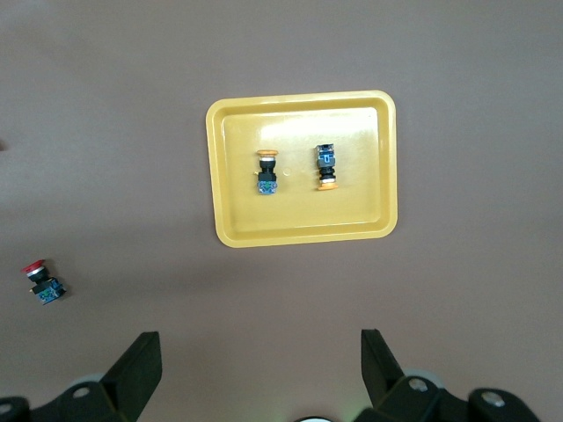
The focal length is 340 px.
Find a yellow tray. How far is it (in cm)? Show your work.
Location: (290, 125)
Edges: (211, 174), (395, 163)
Span in the image = √((395 − 211)² + (174 − 163)²) = 184 px
Actual span ≈ 33.1 cm
Depth = focal length × actual span / span in the image = 340 × 33.1 / 184 = 61.2 cm
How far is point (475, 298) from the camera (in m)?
0.68
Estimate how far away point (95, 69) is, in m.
0.60
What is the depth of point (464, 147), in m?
0.63
